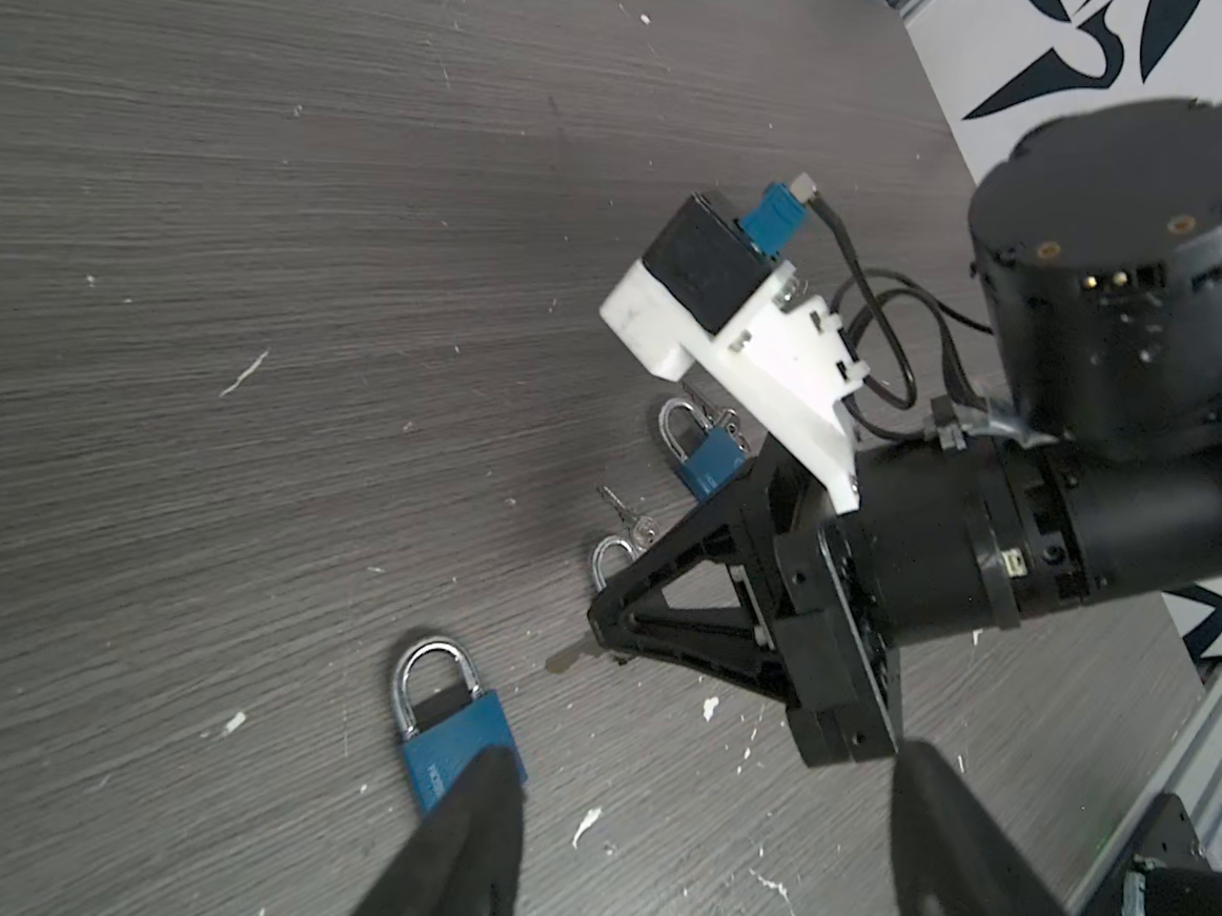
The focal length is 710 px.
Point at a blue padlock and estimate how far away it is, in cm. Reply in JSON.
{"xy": [439, 749], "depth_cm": 25.4}
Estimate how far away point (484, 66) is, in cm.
40.1
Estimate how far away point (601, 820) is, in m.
0.291
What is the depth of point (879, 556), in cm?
19.8
